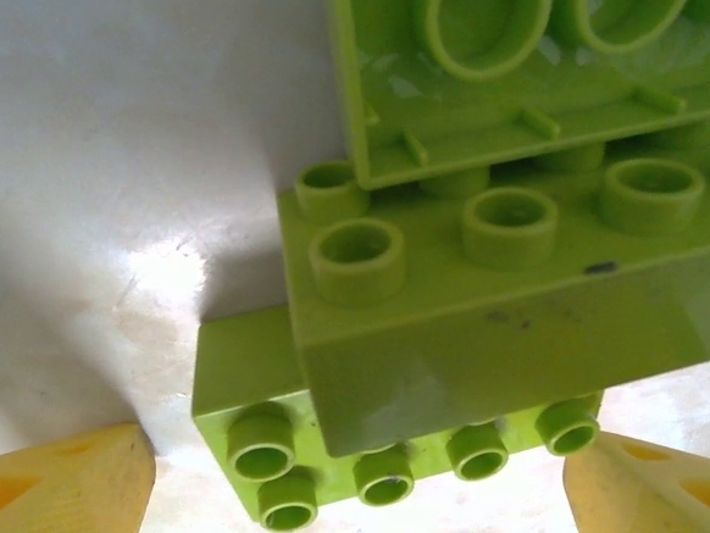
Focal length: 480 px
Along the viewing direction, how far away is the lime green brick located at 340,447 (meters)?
Approximately 0.052 m

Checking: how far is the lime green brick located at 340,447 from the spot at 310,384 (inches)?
Approximately 0.4 in

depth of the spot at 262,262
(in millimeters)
Approximately 74 mm

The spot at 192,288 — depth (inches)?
Approximately 2.9 in

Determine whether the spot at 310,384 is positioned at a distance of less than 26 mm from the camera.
No

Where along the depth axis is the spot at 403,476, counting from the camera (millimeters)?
Approximately 76 mm

